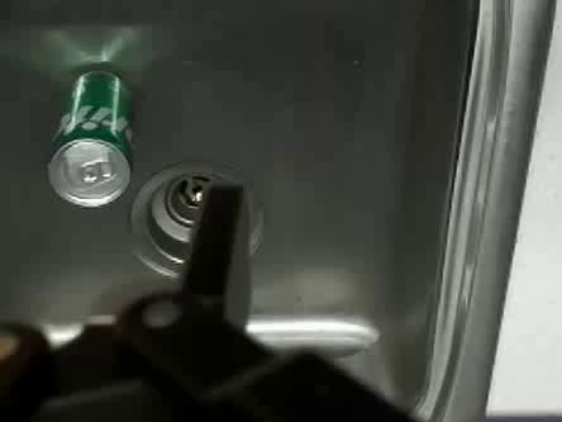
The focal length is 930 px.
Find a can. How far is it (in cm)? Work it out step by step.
Position in the image: (91, 151)
Edge pixels: (54, 137), (130, 139)
Size in pixels = √((130 - 54)² + (139 - 137)²) = 76 px
Real size ≈ 5.4 cm
Distance from the camera = focal length · real size / size in pixels = 930 · 5.4 / 76 = 66.1 cm
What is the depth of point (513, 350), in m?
0.72
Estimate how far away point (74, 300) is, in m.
0.81
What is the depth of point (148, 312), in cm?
11.5
